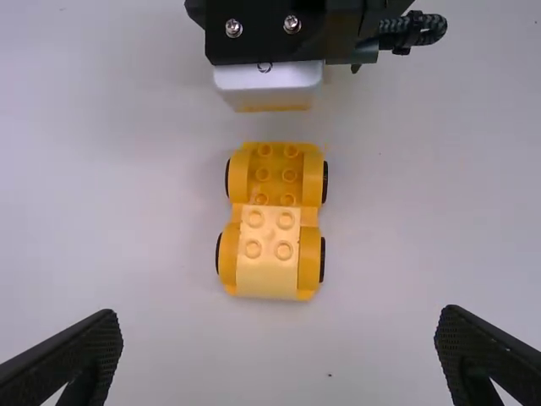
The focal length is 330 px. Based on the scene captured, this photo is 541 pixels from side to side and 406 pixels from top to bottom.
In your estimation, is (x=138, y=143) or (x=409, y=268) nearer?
(x=409, y=268)

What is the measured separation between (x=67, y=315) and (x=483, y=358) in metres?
0.223

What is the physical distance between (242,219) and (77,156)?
147mm

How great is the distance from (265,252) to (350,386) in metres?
0.092

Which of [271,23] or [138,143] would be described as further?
[138,143]

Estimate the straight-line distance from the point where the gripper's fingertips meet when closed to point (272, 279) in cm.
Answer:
7.4

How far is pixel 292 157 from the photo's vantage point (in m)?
0.200

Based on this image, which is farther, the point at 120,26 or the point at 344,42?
the point at 120,26

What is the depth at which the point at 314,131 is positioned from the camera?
9.11 inches

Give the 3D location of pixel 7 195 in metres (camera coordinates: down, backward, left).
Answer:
(-0.007, -0.231, 0.191)

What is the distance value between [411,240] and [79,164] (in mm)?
233

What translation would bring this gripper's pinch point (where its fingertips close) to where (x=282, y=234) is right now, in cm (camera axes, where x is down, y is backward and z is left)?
(-2.0, -7.6, -0.2)

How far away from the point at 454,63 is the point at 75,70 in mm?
292

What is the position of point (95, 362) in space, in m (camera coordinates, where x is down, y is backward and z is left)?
(0.039, -0.082, 0.046)

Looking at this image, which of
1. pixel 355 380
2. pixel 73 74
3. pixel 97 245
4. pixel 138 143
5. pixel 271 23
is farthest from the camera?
pixel 73 74

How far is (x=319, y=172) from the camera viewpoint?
0.618 feet

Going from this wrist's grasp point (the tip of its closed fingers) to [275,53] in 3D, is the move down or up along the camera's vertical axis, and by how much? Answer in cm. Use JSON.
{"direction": "up", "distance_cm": 8.5}

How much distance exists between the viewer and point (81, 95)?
0.253 meters

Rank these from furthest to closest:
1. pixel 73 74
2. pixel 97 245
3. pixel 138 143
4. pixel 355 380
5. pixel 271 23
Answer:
pixel 73 74, pixel 138 143, pixel 97 245, pixel 355 380, pixel 271 23

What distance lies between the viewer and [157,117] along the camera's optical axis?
24.2 cm

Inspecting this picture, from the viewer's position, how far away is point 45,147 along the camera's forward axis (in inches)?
9.47

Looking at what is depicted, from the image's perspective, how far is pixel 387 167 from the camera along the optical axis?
221 millimetres

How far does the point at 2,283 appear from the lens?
0.695 ft

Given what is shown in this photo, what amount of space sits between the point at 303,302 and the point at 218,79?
0.137m

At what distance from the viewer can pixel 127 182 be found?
0.749 feet

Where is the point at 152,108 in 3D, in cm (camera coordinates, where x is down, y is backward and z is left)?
(-7.3, -24.5, 9.3)

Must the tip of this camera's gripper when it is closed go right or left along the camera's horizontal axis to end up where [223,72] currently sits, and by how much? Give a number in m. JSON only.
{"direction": "left", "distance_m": 0.019}
